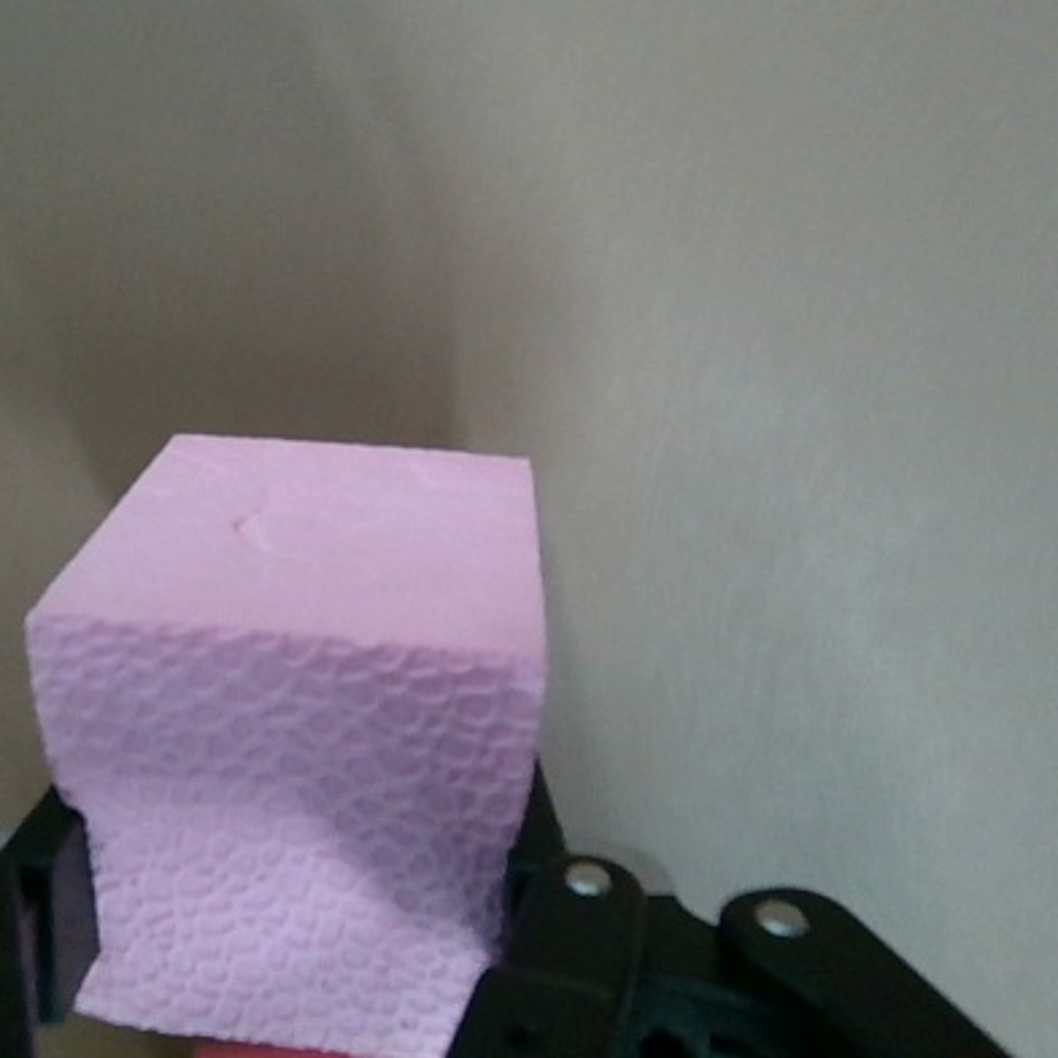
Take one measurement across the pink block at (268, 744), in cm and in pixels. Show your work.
Real span ≈ 5.8 cm
Edges: (45, 730), (532, 762)
Span in the image = √((532 − 45)² + (762 − 730)²) = 488 px
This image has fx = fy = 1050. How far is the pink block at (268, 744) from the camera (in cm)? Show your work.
Distance = focal length × real span / span in the image = 1050 × 5.8 / 488 = 12.5 cm
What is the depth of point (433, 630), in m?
0.117
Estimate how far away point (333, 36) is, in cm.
19.0
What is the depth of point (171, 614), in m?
0.119
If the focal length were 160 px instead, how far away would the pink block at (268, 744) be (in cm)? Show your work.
Distance = focal length × real span / span in the image = 160 × 5.8 / 488 = 1.9 cm
